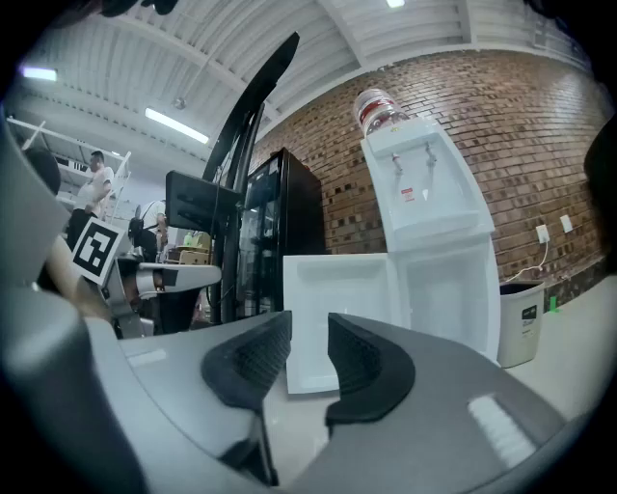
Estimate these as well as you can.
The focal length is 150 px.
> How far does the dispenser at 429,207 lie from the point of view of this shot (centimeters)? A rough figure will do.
33 centimeters
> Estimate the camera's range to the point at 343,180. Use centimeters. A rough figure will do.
94 centimeters
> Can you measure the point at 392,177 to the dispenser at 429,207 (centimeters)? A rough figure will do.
15 centimeters
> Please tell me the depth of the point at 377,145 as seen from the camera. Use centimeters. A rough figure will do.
42 centimeters
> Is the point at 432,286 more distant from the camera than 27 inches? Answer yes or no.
no
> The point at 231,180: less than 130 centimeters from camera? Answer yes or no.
yes
